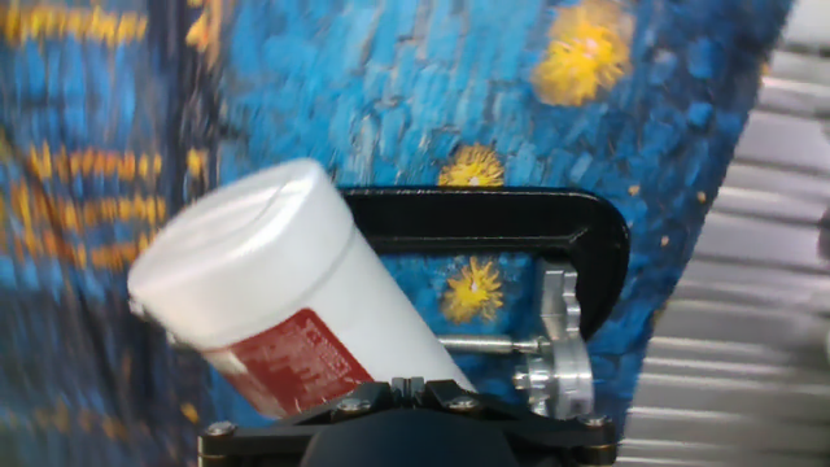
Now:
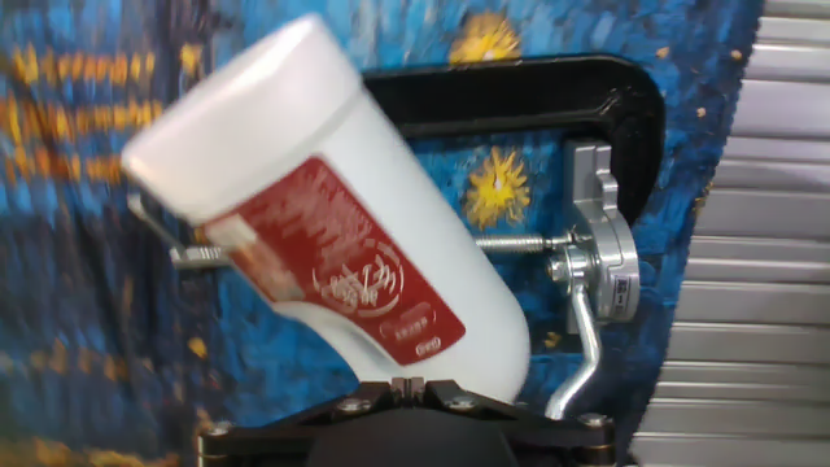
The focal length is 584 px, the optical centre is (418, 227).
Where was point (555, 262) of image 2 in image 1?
[519, 373]
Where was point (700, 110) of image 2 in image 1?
[664, 239]
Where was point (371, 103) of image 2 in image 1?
[362, 246]
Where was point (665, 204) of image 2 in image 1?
[627, 313]
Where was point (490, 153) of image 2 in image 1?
[469, 262]
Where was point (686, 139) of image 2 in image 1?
[649, 262]
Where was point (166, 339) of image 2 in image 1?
[158, 401]
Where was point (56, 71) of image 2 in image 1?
[68, 168]
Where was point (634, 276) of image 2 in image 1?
[588, 396]
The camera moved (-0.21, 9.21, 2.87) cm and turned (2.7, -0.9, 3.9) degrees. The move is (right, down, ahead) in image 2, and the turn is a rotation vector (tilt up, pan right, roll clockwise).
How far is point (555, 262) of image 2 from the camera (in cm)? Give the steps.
Match in image 1: (519, 373)
Lens distortion: small
Without the rotation = (519, 373) rotated by (-2.7, 0.9, -3.9) degrees = (541, 395)
Disparity in y = 395 - 262 = 133 px
Pixels from centre = 395 - 227 = 168 px
Depth = (focal length × move down - pixels from centre × move ahead) / disparity = (584 × 9.21 - 168 × 2.87) / 133 = (5378.64 - 482.16) / 133 = 4896.48 / 133 = 36.8 cm
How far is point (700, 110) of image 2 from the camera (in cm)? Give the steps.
Match in image 1: (664, 239)
Lens distortion: small
Without the rotation = (664, 239) rotated by (-2.7, 0.9, -3.9) degrees = (676, 250)
Disparity in y = 250 - 110 = 140 px
Pixels from centre = 250 - 227 = 23 px
Depth = (focal length × move down - pixels from centre × move ahead) / disparity = (584 × 9.21 - 23 × 2.87) / 140 = (5378.64 - 66.01) / 140 = 5312.63 / 140 = 37.9 cm
